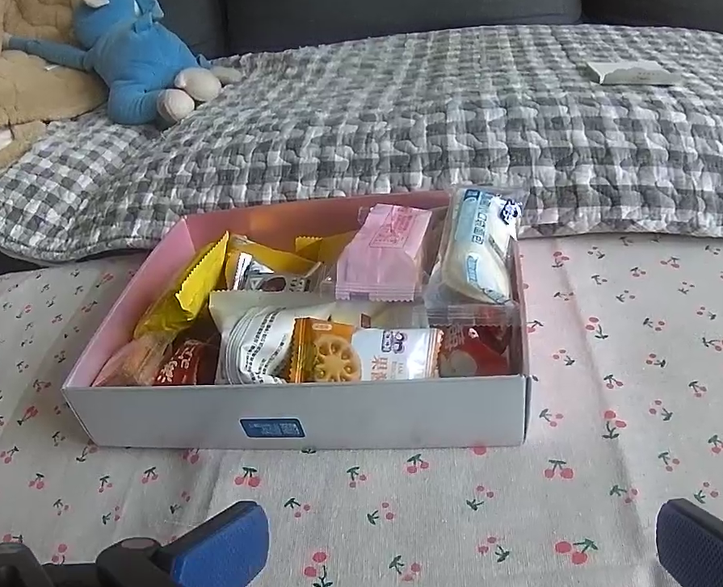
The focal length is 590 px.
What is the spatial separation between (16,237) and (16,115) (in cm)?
28.9

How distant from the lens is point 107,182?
588 millimetres

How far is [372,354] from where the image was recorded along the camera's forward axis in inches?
11.31

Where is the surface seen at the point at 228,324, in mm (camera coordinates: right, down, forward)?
(-68, 14, 303)

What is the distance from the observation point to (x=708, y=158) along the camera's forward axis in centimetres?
39.5

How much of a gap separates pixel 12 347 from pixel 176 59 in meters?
0.485

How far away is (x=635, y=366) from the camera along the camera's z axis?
1.000ft

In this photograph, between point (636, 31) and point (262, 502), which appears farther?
point (636, 31)

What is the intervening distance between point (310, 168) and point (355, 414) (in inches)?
10.27

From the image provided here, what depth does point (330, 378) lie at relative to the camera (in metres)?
0.284

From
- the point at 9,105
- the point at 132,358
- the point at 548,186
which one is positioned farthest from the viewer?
the point at 9,105

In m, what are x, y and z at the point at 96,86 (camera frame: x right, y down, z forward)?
(-0.410, -0.319, 0.816)

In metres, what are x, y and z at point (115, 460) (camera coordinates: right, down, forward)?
(-0.146, 0.091, 0.320)

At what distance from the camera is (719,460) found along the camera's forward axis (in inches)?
9.52

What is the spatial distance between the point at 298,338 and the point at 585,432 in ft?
0.490

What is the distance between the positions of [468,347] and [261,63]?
0.663 m

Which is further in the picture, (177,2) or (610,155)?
(177,2)

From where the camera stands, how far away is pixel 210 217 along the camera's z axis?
1.469ft

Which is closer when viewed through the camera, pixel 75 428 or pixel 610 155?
pixel 75 428

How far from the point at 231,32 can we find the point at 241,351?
2.557 ft

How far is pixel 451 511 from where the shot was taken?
0.822 ft

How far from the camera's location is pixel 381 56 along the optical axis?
74.0 cm

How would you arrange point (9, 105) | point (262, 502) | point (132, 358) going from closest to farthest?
point (262, 502)
point (132, 358)
point (9, 105)
